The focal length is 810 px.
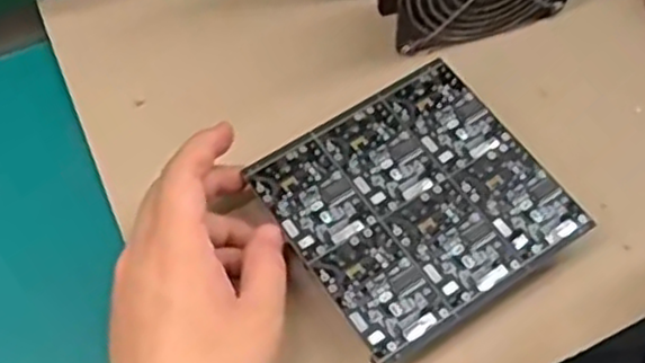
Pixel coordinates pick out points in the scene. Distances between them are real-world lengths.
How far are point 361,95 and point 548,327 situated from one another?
0.649 feet

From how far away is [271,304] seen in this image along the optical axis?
15.54 inches

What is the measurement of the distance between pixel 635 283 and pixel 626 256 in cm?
1.7

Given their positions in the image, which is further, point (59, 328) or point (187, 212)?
point (59, 328)

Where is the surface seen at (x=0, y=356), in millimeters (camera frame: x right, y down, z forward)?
(-179, 97, 453)

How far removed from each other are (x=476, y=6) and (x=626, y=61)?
0.109 metres

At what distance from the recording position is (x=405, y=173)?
0.452 m

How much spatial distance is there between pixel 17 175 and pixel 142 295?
0.171 metres

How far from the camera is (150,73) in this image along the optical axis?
20.19 inches

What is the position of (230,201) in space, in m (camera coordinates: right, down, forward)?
(-0.054, 0.012, 0.480)

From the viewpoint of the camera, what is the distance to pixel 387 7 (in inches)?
20.61

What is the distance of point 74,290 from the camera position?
0.466 metres

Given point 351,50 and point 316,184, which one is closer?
point 316,184

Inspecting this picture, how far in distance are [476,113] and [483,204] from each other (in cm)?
5.8

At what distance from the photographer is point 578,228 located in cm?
42.9

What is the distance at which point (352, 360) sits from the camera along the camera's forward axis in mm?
425

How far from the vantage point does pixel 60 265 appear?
47.5 centimetres

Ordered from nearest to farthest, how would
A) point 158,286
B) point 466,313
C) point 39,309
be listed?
1. point 158,286
2. point 466,313
3. point 39,309

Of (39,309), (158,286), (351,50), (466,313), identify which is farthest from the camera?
(351,50)

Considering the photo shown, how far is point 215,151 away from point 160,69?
11.3 centimetres

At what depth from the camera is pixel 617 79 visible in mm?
521

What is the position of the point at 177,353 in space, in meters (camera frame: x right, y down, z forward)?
(-0.066, 0.078, 0.368)

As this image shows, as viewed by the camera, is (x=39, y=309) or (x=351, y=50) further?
(x=351, y=50)
